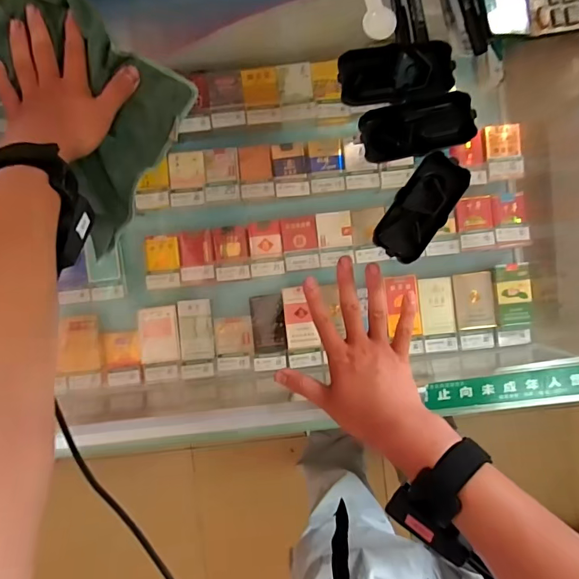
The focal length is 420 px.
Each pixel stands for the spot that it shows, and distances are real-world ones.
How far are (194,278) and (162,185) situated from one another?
0.15 meters

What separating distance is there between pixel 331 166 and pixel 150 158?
33.2 centimetres

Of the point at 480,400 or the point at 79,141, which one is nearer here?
the point at 79,141

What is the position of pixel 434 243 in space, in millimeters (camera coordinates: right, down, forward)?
(236, -75, 690)

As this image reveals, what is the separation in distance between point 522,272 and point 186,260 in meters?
0.55

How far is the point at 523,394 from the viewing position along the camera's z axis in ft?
1.46

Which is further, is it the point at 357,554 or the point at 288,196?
the point at 288,196

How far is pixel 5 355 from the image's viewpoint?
22.5cm

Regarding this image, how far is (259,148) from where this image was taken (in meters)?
0.69

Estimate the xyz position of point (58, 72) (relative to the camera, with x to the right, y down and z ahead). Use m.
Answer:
(-0.231, -0.217, 0.424)

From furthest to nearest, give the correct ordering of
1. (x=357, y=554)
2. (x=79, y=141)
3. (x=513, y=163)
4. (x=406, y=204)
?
(x=513, y=163), (x=357, y=554), (x=406, y=204), (x=79, y=141)

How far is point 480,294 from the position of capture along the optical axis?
71.1 cm

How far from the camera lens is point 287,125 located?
26.81 inches

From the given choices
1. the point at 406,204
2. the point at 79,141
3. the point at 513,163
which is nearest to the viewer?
the point at 79,141

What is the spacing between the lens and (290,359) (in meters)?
0.71

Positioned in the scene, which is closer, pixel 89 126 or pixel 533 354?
pixel 89 126

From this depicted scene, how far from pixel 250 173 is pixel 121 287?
0.29 meters

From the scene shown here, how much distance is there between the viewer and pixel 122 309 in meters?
0.71

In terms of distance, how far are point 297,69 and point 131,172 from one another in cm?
37.5

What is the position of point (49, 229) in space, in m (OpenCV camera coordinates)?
(-0.170, -0.042, 0.300)

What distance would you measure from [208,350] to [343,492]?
37.9 centimetres

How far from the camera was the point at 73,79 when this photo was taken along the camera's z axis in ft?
1.38

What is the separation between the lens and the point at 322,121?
2.236 feet
